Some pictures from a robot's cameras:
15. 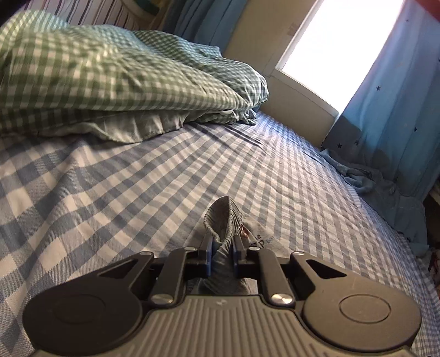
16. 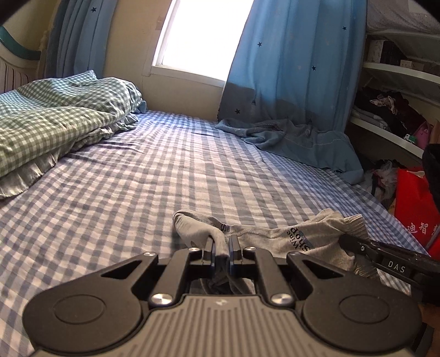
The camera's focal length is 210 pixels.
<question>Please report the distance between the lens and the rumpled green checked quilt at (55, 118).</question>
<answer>397 mm</answer>
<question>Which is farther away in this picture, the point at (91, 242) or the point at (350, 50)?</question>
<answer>the point at (350, 50)</answer>
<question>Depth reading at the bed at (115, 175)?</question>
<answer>450 mm</answer>
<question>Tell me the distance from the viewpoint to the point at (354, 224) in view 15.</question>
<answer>502 mm</answer>
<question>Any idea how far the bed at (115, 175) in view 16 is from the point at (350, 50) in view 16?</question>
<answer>1671 mm</answer>
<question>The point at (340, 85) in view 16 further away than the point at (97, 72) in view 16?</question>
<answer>yes</answer>
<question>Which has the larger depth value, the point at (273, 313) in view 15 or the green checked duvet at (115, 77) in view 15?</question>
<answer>the green checked duvet at (115, 77) in view 15</answer>
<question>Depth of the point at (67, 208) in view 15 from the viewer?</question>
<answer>149 mm</answer>
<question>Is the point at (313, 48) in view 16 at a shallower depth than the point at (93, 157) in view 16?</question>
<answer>no</answer>
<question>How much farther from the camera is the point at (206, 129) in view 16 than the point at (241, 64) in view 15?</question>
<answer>353 mm</answer>
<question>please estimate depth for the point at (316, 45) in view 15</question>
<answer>970 mm</answer>
